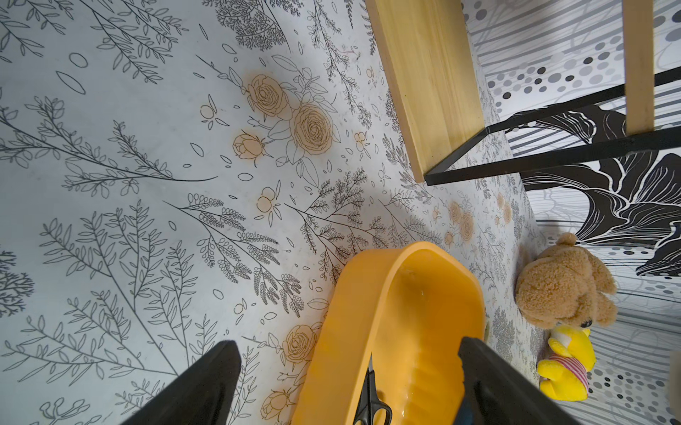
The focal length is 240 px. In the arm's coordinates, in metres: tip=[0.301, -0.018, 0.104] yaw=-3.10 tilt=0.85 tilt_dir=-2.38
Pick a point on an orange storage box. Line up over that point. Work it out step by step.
Orange storage box: pixel (408, 303)
Going straight down, the gripper lands at: (257, 297)
Error right in the image ≈ 0.164 m
Error up in the image ≈ -0.034 m
Image right, in the arm's axes = (cos(yaw), sin(yaw)) = (cos(-3.10), sin(-3.10)) = (-0.999, -0.042)
Image up, in the arm's axes = (-sin(yaw), cos(yaw)) = (0.042, -0.999)
Move = error right × image right + error up × image up = 0.164 × (-0.999, -0.042) + (-0.034) × (0.042, -0.999) = (-0.165, 0.027) m
New position = tip + move = (0.301, -0.018) + (-0.165, 0.027) = (0.136, 0.009) m
Distance to move = √((-0.165)² + 0.027²) = 0.167 m
Already lined up (within 0.02 m)? 0.167 ≥ 0.02, so no
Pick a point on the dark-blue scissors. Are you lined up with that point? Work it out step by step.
Dark-blue scissors: pixel (370, 404)
Going straight down, the gripper lands at: (257, 297)
Error right in the image ≈ 0.096 m
Error up in the image ≈ -0.102 m
Image right, in the arm's axes = (cos(yaw), sin(yaw)) = (cos(-3.10), sin(-3.10)) = (-0.999, -0.042)
Image up, in the arm's axes = (-sin(yaw), cos(yaw)) = (0.042, -0.999)
Move = error right × image right + error up × image up = 0.096 × (-0.999, -0.042) + (-0.102) × (0.042, -0.999) = (-0.100, 0.098) m
New position = tip + move = (0.301, -0.018) + (-0.100, 0.098) = (0.201, 0.080) m
Distance to move = √((-0.100)² + 0.098²) = 0.140 m
Lined up (within 0.02 m)? 0.140 ≥ 0.02, so no
